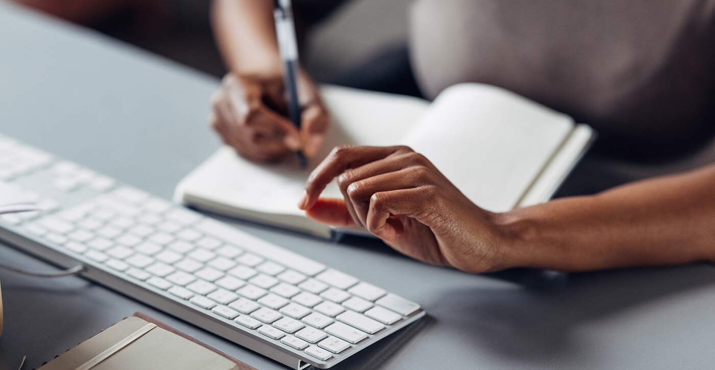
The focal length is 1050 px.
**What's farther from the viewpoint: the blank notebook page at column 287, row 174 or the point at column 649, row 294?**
the blank notebook page at column 287, row 174

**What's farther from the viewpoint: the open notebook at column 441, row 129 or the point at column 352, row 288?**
the open notebook at column 441, row 129

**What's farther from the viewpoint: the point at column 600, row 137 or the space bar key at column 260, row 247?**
the point at column 600, row 137

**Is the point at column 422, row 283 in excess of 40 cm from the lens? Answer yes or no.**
yes

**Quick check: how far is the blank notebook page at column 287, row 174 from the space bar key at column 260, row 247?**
9.6 cm

